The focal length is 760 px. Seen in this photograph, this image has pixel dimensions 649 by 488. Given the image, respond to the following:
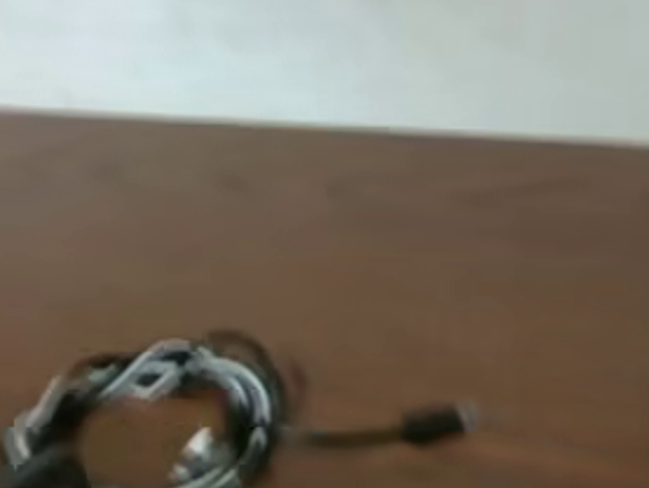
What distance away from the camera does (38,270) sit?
0.548m

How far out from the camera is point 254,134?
68.4cm

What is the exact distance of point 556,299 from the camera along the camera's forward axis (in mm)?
436

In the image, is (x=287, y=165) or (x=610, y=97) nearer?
(x=610, y=97)

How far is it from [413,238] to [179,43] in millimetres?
312

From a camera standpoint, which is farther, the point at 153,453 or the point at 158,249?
the point at 158,249

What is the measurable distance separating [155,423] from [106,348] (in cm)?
7.6

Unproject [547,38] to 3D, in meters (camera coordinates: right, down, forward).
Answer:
(0.171, -0.158, 0.566)

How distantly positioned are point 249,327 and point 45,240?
0.657 feet

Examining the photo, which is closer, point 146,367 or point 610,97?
point 146,367

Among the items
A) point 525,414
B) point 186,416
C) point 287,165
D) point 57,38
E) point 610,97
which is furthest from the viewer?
point 57,38

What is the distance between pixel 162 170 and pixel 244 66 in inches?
4.60

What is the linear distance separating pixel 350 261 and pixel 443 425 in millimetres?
158

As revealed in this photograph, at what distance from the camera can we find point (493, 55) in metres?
0.589

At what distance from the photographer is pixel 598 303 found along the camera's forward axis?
42.5 cm

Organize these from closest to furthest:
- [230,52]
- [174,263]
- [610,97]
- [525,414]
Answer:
[525,414] → [174,263] → [610,97] → [230,52]

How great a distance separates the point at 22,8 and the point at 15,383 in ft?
1.395

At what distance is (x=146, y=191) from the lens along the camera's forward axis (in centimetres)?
62.1

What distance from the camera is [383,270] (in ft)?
1.595

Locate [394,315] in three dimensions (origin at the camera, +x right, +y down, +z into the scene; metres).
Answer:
(0.043, 0.042, 0.448)

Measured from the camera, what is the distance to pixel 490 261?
18.71 inches

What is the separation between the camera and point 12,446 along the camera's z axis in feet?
1.323

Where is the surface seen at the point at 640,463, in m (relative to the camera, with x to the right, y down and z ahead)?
(0.144, 0.101, 0.329)
